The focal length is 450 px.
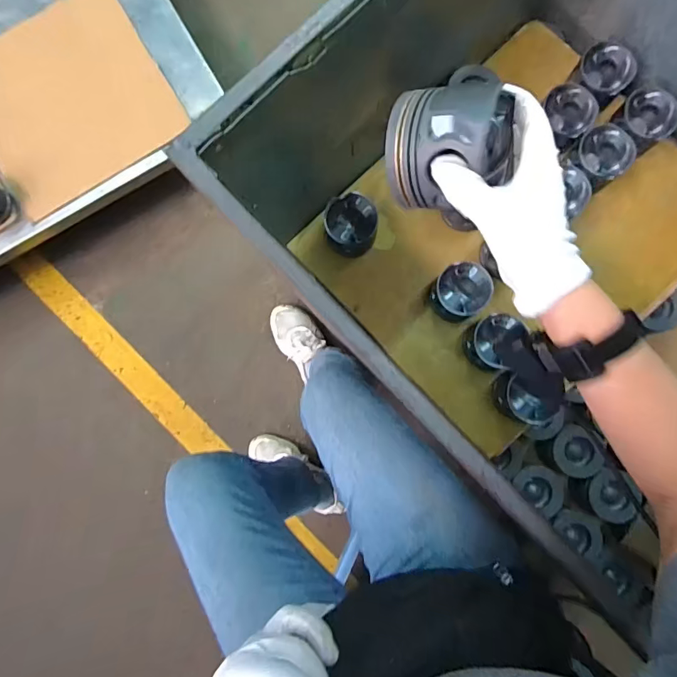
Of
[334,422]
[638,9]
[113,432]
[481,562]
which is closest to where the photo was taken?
[481,562]

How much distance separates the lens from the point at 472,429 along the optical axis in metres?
0.77

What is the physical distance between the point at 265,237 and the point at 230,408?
0.73 m

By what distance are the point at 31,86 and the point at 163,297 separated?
1.747 ft

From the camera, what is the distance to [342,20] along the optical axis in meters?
0.45

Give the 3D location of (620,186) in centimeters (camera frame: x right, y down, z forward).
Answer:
(53.5, -28.8, 84.3)

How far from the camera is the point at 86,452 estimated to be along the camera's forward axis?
117.4cm

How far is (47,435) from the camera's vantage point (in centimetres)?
115.9

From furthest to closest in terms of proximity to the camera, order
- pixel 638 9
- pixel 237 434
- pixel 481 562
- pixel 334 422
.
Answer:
pixel 237 434 > pixel 638 9 > pixel 334 422 > pixel 481 562

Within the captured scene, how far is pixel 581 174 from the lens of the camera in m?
0.72

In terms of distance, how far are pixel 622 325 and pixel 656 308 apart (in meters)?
0.58

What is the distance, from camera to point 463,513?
50.0 centimetres

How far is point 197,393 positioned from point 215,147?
0.74m

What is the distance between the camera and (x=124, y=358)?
1101mm

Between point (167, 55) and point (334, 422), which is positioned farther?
point (167, 55)

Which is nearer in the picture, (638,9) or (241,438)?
(638,9)

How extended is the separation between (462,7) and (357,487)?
73.8 centimetres

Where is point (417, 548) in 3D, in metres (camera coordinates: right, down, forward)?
(0.086, 0.230, 0.488)

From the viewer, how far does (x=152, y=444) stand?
1.20 metres

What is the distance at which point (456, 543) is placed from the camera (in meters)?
0.49

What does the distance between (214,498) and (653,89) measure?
94.5 cm

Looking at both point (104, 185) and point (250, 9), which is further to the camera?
point (250, 9)

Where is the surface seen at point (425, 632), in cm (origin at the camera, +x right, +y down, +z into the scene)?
(6.9, 23.3, 35.3)
